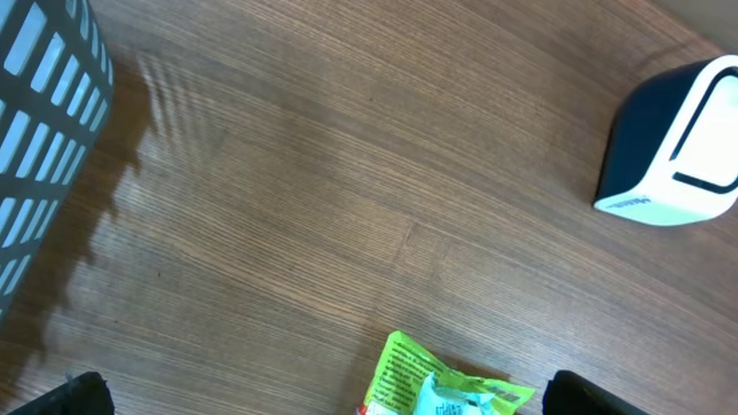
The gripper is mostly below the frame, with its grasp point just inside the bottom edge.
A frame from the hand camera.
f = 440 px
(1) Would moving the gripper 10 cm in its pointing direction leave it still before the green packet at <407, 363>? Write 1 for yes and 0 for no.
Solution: 1
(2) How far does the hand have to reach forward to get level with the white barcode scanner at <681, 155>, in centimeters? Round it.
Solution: 25 cm.
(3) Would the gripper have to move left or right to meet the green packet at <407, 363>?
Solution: Right.
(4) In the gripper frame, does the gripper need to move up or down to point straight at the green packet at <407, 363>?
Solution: Down.
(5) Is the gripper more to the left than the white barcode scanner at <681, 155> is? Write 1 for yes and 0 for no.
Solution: 1
